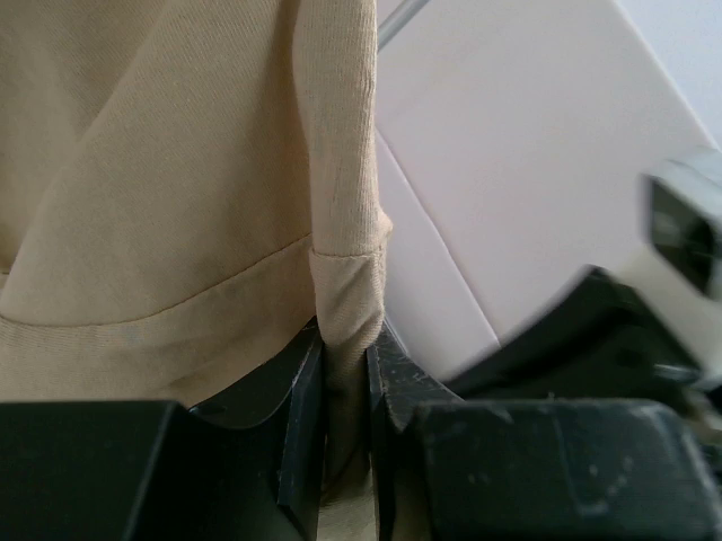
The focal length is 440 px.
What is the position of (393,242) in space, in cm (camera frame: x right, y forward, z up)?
(5.2, 80.3, 6.2)

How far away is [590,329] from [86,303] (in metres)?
0.187

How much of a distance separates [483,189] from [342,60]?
648 millimetres

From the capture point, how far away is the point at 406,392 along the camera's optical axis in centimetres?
8.2

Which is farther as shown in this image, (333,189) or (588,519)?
(333,189)

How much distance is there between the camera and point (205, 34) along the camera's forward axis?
0.117 metres

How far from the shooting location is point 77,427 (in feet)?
0.107

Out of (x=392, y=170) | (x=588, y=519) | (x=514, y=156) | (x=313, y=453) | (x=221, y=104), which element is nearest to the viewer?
(x=588, y=519)

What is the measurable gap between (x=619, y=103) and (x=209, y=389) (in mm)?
654

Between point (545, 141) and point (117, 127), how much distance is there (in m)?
0.643

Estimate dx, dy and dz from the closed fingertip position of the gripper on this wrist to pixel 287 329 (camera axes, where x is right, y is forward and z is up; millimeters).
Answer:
(-21, 4, -2)

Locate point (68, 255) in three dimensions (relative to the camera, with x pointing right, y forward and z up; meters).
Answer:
(-0.096, 0.141, 0.007)

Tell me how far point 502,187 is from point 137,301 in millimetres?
640

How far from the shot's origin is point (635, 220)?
0.618 m

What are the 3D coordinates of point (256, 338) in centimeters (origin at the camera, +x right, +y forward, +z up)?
(-3.8, 15.5, -2.2)

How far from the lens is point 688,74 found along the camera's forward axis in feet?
1.810

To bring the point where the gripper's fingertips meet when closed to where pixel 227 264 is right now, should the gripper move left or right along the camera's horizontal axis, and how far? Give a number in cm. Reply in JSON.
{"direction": "left", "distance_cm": 3.9}

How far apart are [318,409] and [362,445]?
0.022m

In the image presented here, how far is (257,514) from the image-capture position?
60 millimetres

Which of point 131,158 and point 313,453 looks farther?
point 131,158

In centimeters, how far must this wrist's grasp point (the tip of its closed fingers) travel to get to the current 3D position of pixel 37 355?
10.8

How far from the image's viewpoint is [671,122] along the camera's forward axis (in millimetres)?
571

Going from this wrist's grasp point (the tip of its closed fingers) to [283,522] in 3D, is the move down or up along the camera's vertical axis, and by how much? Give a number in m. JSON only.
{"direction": "down", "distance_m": 0.025}

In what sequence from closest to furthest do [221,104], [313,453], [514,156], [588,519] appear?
[588,519]
[313,453]
[221,104]
[514,156]

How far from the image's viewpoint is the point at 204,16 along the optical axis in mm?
116

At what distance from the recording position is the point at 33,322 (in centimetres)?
14.9

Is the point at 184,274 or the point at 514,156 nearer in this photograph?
the point at 184,274
